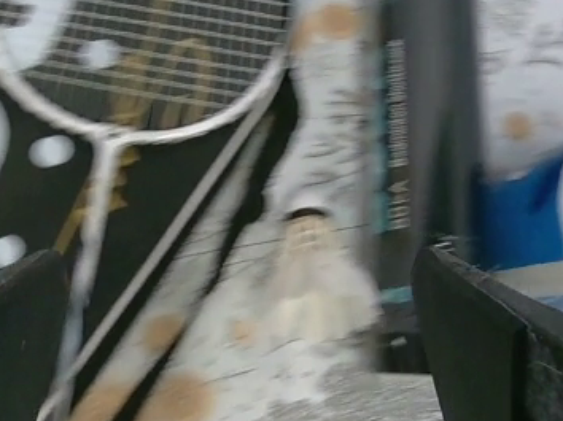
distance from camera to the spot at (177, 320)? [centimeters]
about 35.3 cm
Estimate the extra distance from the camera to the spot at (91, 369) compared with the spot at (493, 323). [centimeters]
about 22.2 cm
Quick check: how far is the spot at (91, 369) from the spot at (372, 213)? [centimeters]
about 17.8 cm
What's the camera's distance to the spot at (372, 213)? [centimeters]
about 36.4 cm
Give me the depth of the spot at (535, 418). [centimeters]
about 9.2 cm
